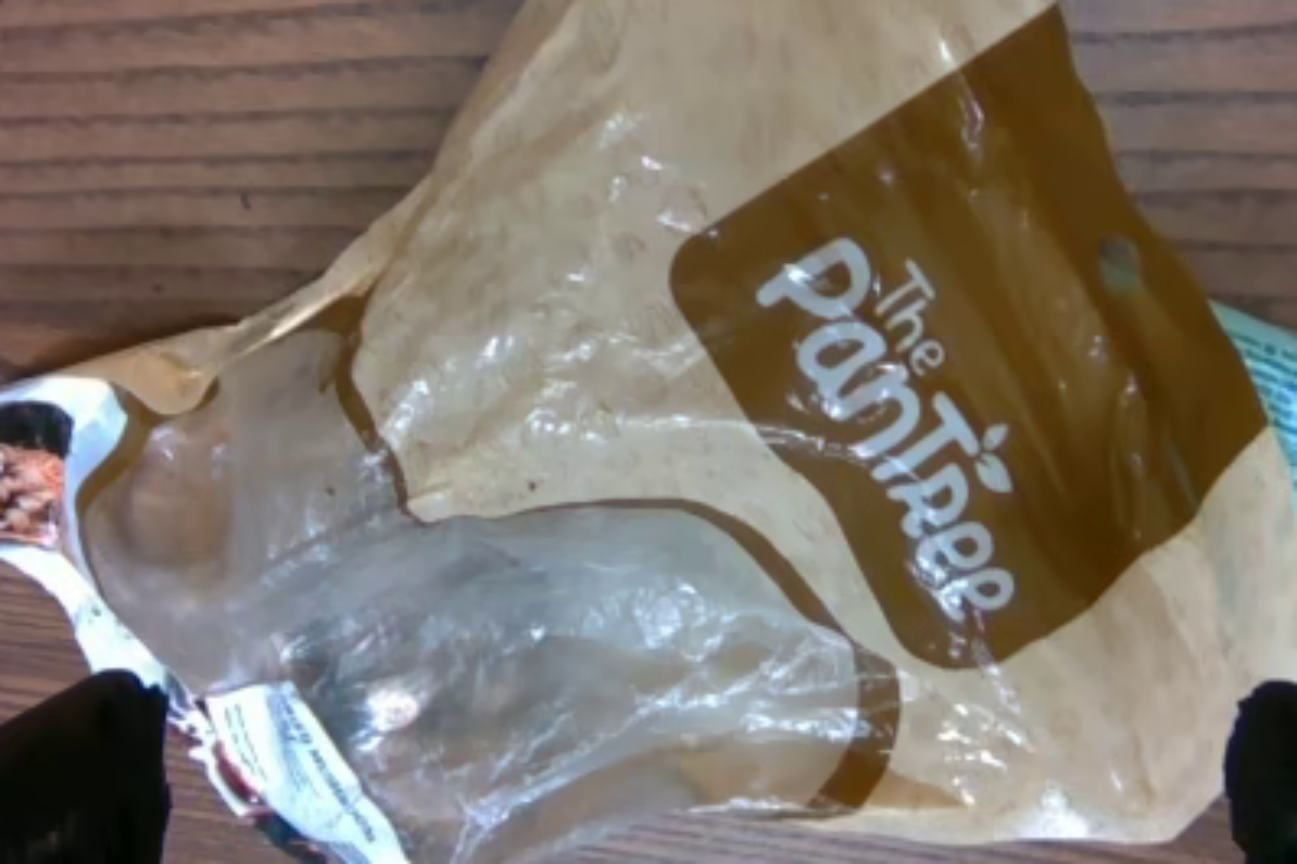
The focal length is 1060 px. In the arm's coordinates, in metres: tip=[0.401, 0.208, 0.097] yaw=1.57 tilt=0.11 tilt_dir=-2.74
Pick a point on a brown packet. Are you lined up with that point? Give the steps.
Brown packet: at (728, 484)
Where the gripper would land: (739, 497)
Gap right in the picture ~ -0.002 m
Gap up in the picture ~ 0.002 m
Picture right, in the arm's axes = (cos(yaw), sin(yaw)) = (cos(1.57), sin(1.57)) = (0.001, 1.000)
Picture up, in the arm's axes = (-sin(yaw), cos(yaw)) = (-1.000, 0.001)
Move = gap right * picture right + gap up * picture up = -0.002 * (0.001, 1.000) + 0.002 * (-1.000, 0.001) = (-0.002, -0.002) m
New position = tip + move = (0.401, 0.208) + (-0.002, -0.002) = (0.399, 0.206) m
Length of the move = sqrt((-0.002)**2 + (-0.002)**2) = 0.003 m
Lined up (within 0.02 m)? 0.003 < 0.02, so yes
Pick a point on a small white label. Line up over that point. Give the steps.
Small white label: at (281, 754)
Where the gripper would land: (739, 497)
Gap right in the picture ~ -0.083 m
Gap up in the picture ~ -0.066 m
Picture right, in the arm's axes = (cos(yaw), sin(yaw)) = (cos(1.57), sin(1.57)) = (0.001, 1.000)
Picture up, in the arm's axes = (-sin(yaw), cos(yaw)) = (-1.000, 0.001)
Move = gap right * picture right + gap up * picture up = -0.083 * (0.001, 1.000) + (-0.066) * (-1.000, 0.001) = (0.066, -0.083) m
New position = tip + move = (0.401, 0.208) + (0.066, -0.083) = (0.467, 0.125) m
Length of the move = sqrt(0.066**2 + (-0.083)**2) = 0.106 m
Lined up before the move (within 0.02 m)? 0.106 >= 0.02, so no
